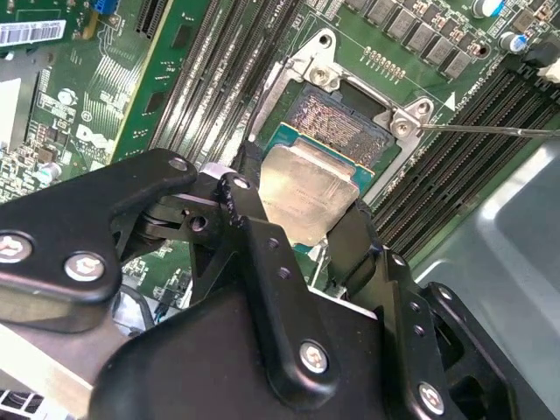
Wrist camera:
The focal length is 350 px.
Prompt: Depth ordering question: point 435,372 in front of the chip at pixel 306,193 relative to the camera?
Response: yes

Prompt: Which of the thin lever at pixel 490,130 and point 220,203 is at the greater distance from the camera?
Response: the thin lever at pixel 490,130

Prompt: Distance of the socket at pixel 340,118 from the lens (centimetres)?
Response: approx. 16.4 centimetres

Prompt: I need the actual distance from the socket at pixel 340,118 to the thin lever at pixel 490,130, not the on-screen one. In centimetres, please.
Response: approx. 7.1 centimetres

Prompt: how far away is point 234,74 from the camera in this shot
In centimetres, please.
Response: approx. 15.7 centimetres

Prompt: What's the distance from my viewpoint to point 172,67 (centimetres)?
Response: approx. 14.5 centimetres

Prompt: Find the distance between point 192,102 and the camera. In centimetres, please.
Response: approx. 16.3 centimetres

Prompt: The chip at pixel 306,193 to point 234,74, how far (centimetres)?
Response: approx. 6.5 centimetres

